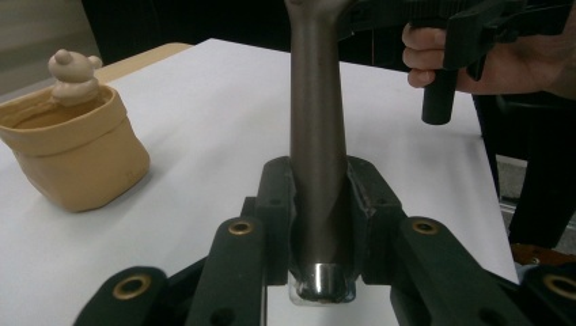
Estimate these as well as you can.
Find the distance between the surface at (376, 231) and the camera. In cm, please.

Approx. 6.9 cm.

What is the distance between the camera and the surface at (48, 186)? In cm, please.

Approx. 20.9 cm.

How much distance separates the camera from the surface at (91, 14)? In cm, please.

Approx. 116.2 cm.

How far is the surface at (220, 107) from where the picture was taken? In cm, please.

Approx. 37.4 cm.

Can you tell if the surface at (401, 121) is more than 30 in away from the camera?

Nope.

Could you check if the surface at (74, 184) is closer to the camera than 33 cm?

Yep.

